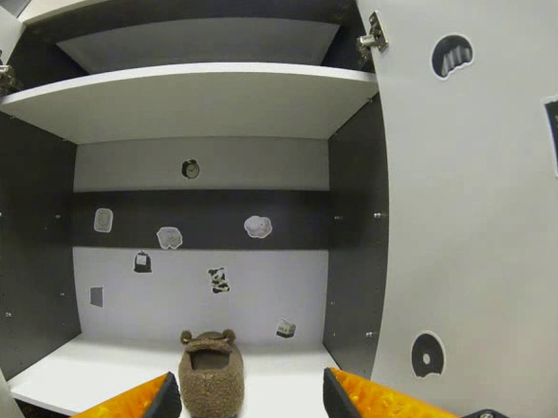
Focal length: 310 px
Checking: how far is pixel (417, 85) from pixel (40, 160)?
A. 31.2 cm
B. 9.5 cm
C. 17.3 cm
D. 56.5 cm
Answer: D. 56.5 cm
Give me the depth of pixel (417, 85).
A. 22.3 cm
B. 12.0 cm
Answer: A. 22.3 cm
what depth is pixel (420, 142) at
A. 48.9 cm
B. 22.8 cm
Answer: B. 22.8 cm
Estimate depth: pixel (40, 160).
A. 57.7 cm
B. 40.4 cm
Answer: B. 40.4 cm
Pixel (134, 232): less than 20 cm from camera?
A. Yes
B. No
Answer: B. No
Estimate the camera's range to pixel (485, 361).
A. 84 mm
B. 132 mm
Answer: B. 132 mm
